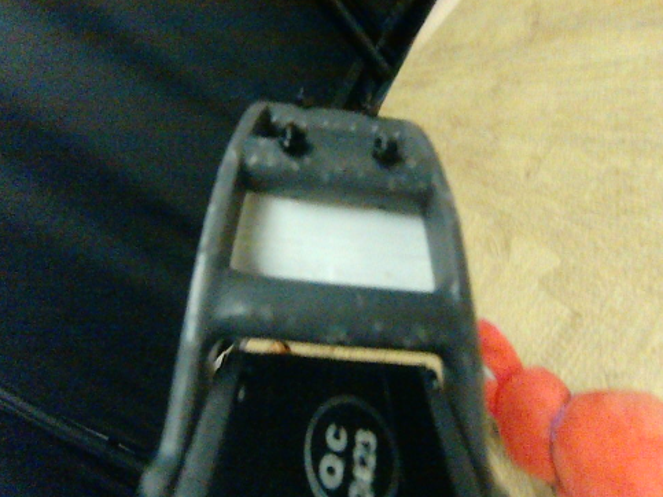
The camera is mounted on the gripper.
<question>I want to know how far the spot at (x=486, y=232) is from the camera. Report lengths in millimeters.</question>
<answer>313 mm</answer>
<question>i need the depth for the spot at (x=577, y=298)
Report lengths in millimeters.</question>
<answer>225 mm</answer>
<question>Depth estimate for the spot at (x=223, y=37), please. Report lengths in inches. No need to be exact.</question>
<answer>25 in</answer>
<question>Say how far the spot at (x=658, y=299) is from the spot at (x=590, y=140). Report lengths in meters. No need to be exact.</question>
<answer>0.13 m</answer>
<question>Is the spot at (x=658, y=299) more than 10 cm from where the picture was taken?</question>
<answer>Yes</answer>
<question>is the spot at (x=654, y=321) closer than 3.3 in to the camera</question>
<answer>No</answer>
